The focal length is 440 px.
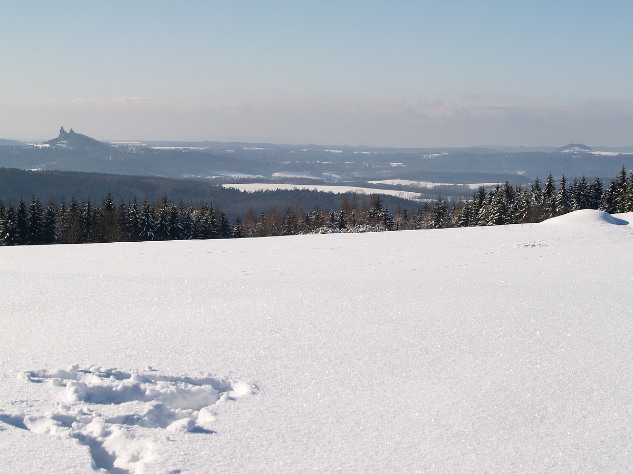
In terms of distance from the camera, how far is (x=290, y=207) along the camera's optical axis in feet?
216

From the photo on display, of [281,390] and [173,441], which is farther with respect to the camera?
[281,390]

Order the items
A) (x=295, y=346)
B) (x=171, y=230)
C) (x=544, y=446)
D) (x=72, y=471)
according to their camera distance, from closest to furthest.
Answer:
1. (x=72, y=471)
2. (x=544, y=446)
3. (x=295, y=346)
4. (x=171, y=230)

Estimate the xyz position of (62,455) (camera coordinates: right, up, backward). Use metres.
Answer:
(-1.64, -1.41, -2.86)

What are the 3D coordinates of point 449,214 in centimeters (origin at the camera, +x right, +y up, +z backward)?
(1828, 309, -6128)

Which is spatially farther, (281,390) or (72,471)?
(281,390)

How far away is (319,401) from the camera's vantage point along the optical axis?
3772 millimetres

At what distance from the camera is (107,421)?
3.36 meters

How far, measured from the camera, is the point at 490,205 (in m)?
47.1

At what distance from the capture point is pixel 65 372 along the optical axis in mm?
4073

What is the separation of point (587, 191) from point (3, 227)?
187 ft

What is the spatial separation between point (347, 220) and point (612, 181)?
3078 centimetres

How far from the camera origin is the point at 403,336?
5280mm

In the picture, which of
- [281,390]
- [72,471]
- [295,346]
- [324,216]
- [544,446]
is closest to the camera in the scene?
[72,471]

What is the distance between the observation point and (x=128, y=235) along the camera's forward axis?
42.3m

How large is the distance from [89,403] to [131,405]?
339 millimetres

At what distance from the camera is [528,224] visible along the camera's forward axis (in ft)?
69.8

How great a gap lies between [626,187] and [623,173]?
2.33 metres

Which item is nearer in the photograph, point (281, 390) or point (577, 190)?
point (281, 390)

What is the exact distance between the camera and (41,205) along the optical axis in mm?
41071

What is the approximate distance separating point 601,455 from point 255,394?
8.67 feet

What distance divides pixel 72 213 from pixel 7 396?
45.4 meters

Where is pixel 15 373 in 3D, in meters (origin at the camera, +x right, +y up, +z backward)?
(-2.68, -1.22, -3.96)
